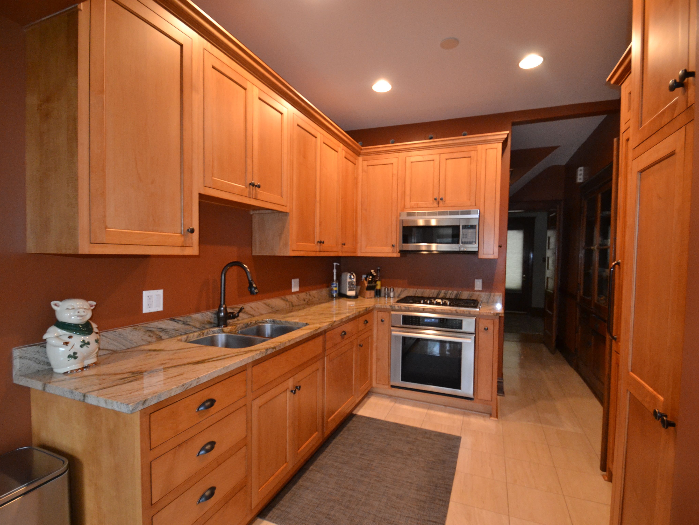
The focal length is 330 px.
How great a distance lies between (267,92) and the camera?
6.90 feet

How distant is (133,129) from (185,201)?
0.35 metres

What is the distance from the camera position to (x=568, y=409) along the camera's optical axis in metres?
3.00

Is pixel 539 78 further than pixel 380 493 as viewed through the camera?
Yes

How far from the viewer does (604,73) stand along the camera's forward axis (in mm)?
2524

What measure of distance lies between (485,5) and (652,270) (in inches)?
67.5

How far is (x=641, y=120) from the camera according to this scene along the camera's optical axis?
114 cm

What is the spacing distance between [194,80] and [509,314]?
25.9ft

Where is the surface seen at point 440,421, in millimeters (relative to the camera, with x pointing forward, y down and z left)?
(2784, 1357, -782)

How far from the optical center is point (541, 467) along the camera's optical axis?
2169 millimetres

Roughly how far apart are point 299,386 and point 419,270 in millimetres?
2142

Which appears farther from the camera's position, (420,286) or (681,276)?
(420,286)

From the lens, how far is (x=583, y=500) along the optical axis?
1866mm

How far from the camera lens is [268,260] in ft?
8.79

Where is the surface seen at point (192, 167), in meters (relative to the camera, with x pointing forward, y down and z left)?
(1.56, -0.45, 0.75)

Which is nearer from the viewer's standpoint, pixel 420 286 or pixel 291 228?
pixel 291 228

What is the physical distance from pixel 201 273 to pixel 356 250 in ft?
5.94

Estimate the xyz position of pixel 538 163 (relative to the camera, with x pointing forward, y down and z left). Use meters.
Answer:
(4.52, -1.38, -2.64)

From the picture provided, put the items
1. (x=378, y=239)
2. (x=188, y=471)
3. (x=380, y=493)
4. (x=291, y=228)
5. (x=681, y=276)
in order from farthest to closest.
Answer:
(x=378, y=239) > (x=291, y=228) > (x=380, y=493) > (x=188, y=471) > (x=681, y=276)

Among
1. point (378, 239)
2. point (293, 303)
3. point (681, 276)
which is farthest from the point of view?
point (378, 239)

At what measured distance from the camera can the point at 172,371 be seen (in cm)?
128

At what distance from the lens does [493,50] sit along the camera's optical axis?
226 centimetres

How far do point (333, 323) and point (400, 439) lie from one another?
41.4 inches
